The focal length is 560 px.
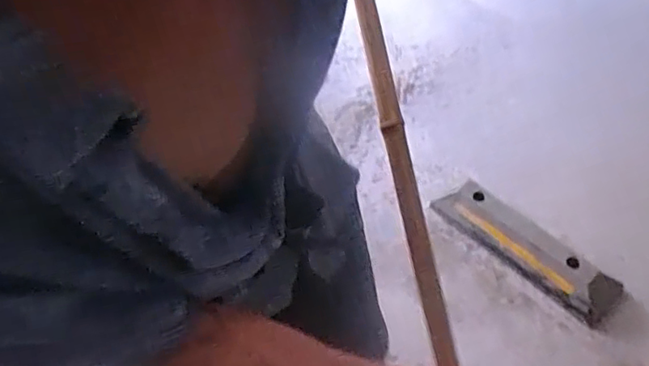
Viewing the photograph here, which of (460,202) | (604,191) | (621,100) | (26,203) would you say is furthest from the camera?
(621,100)

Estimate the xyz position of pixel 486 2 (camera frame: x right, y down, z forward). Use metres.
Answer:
(0.700, -0.780, 2.427)

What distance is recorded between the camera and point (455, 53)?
219.3 cm

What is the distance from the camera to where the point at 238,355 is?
0.43 m

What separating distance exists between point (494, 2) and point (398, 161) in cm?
207.6

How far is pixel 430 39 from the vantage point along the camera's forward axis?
7.213 ft

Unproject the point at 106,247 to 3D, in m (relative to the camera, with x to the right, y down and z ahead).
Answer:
(-0.099, 0.029, 0.255)

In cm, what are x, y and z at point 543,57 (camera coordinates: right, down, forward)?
(86.6, -49.5, 222.7)

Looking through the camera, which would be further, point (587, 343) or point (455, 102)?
point (455, 102)

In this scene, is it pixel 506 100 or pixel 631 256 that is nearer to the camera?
pixel 631 256

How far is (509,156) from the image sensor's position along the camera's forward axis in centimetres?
199.4

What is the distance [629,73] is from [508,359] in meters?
1.34

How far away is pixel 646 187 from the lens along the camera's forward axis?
6.294 feet

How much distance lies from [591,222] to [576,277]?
0.46 metres

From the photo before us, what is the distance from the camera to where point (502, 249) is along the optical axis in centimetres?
157.6

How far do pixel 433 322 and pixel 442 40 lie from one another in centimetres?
180.7

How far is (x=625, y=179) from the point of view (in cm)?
195.0

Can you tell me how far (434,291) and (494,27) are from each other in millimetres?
1952

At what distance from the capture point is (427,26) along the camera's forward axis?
2.26 metres

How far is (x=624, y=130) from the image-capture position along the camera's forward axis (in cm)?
205.7

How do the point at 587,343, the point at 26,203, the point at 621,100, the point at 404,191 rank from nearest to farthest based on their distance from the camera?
the point at 26,203 < the point at 404,191 < the point at 587,343 < the point at 621,100

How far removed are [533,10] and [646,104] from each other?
0.64 metres

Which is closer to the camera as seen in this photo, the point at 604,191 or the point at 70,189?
the point at 70,189
